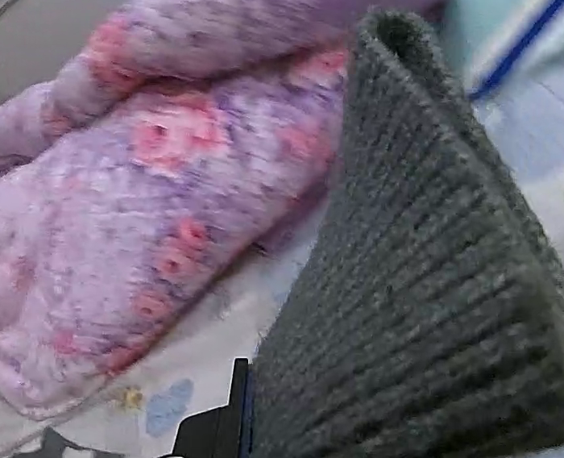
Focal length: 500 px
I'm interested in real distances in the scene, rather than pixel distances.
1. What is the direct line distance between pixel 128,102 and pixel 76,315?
Approx. 27.3 centimetres
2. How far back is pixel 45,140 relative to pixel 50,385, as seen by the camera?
Approx. 27.7 centimetres
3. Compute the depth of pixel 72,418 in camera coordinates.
Approx. 53.8 centimetres
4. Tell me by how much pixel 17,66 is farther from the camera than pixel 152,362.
Approx. 210.1 centimetres
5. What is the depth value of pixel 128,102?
Approx. 59.8 centimetres
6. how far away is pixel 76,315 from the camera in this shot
Approx. 53.2 centimetres
